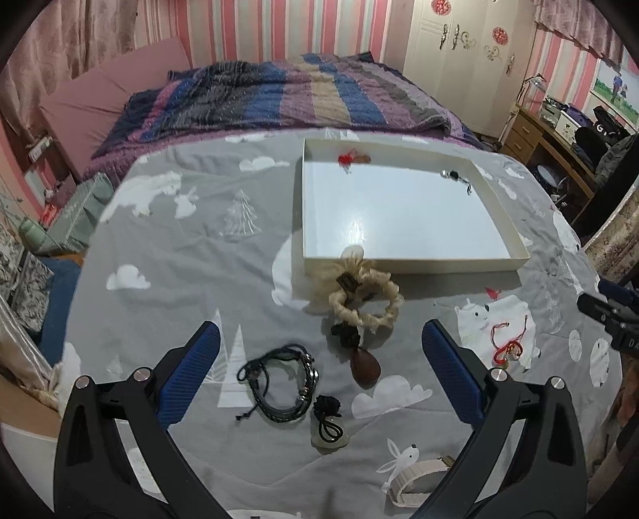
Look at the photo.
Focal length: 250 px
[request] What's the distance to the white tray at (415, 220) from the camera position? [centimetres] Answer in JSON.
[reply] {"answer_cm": 32.7}
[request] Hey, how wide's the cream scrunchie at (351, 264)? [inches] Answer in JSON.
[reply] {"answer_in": 3.4}
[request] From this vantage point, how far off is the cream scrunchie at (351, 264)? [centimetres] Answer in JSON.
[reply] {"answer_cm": 23.0}
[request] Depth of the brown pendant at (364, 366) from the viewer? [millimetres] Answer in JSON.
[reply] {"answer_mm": 206}
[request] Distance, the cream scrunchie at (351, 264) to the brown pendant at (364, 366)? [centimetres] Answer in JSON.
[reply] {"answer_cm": 9.7}
